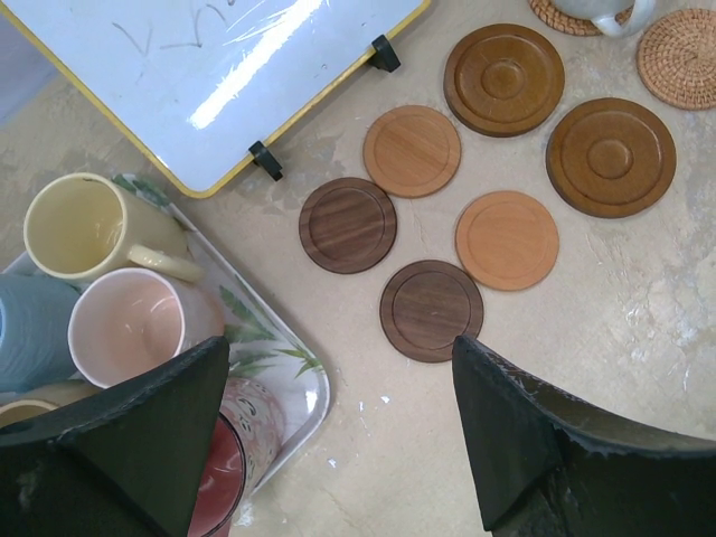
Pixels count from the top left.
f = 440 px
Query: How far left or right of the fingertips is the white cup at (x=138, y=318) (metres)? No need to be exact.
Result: 0.18 m to the left
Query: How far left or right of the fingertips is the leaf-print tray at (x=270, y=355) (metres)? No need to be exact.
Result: 0.07 m to the left
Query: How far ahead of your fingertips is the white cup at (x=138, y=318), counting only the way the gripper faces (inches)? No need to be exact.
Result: Approx. 6 in
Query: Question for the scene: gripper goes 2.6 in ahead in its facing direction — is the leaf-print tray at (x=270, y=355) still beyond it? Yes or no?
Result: Yes
